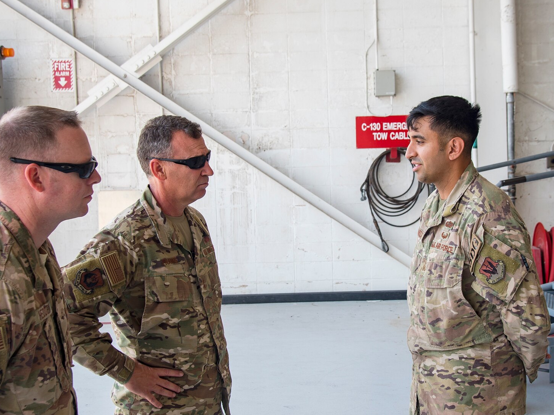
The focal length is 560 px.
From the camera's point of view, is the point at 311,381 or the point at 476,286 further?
the point at 311,381

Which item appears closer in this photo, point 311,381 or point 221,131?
point 311,381

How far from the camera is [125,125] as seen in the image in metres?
6.36

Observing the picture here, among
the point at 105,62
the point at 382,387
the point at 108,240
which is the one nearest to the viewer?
the point at 108,240

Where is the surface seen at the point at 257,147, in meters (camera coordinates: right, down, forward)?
(-0.23, -0.68, 6.41)

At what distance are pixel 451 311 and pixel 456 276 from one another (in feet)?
0.37

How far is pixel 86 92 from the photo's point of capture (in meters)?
6.34

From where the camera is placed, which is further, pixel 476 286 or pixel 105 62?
pixel 105 62

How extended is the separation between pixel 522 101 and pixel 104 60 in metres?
4.59

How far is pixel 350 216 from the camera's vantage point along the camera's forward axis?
6.41 m

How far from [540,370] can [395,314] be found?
6.09 ft

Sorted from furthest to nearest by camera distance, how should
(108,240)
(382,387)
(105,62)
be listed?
(105,62) > (382,387) > (108,240)

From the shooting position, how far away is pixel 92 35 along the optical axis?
6348 millimetres

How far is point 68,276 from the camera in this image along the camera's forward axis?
1.68 metres

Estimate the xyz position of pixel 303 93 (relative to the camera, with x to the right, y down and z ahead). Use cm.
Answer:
(29, -127, 635)

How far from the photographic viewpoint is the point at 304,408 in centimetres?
349

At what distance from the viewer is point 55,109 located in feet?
4.28

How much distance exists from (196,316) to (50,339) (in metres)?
0.65

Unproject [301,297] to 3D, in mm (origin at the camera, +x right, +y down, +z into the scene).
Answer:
(277, 1028, 6351)

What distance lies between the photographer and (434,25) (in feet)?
20.6

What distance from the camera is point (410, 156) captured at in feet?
6.71

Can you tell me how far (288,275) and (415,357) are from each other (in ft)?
14.5

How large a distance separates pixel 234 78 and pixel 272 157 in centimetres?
98
